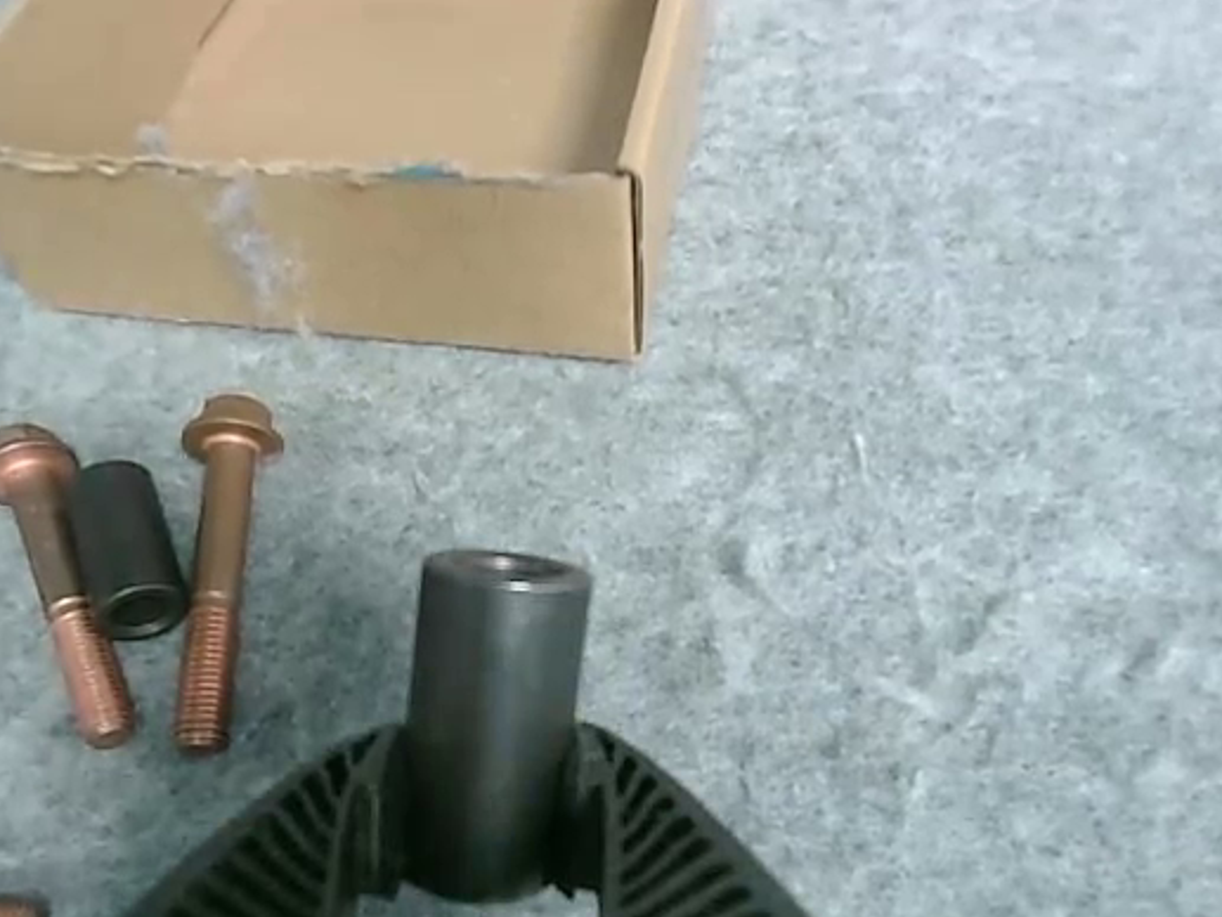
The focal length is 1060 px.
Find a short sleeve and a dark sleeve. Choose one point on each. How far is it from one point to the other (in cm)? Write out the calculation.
Short sleeve: at (128, 547), depth ≈ 20.9 cm
Dark sleeve: at (492, 698), depth ≈ 11.7 cm
Offset in the image plane ≈ 7.7 cm
Depth offset = 20.9 − 11.7 = 9.2 cm
Distance = √(offset in the image plane² + depth offset²) = √(7.7² + 9.2²) = 12.0 cm
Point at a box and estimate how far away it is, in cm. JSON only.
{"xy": [348, 249], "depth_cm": 21.7}
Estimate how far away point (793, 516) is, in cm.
21.3
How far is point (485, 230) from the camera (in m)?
0.206
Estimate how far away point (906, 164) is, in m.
0.261
